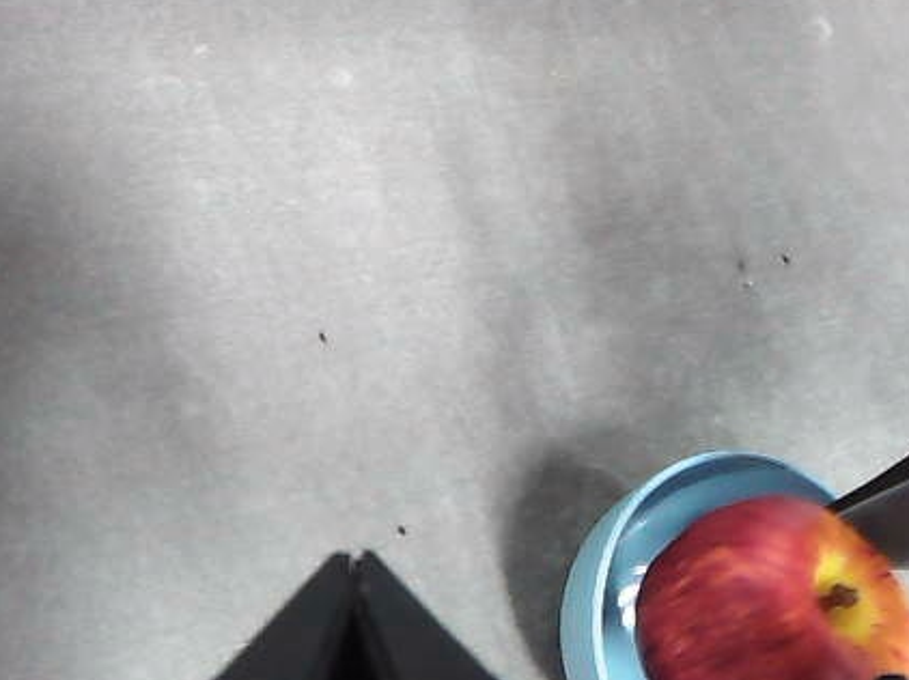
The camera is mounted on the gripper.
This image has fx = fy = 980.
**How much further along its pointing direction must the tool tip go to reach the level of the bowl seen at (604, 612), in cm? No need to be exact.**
18cm

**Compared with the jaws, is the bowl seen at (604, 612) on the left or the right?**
Right

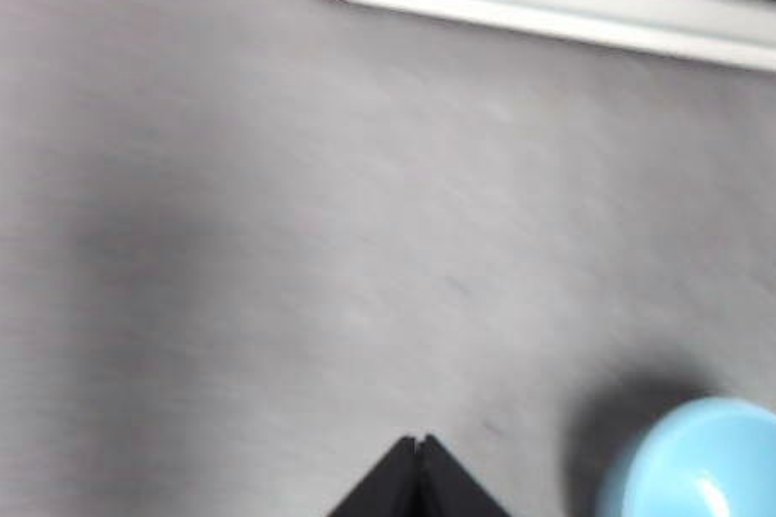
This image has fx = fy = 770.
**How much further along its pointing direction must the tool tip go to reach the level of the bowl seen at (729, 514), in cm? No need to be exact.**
22cm

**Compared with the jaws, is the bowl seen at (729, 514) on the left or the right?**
Right

